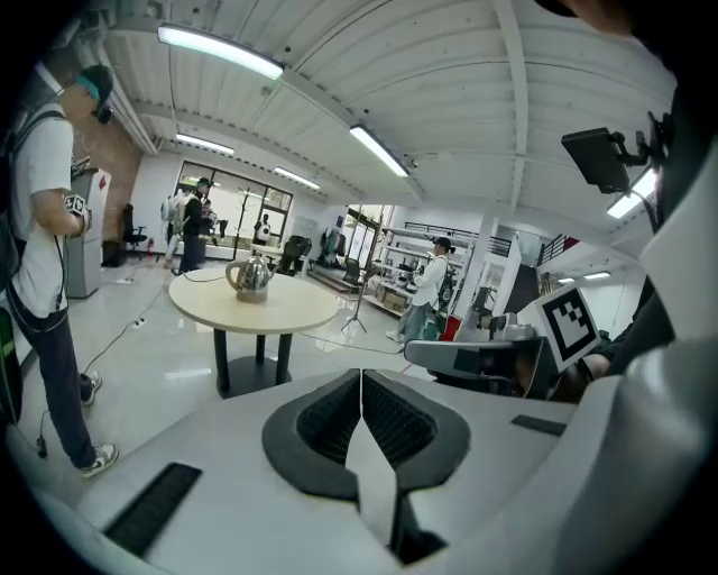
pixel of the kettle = (252, 276)
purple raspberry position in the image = not in the image
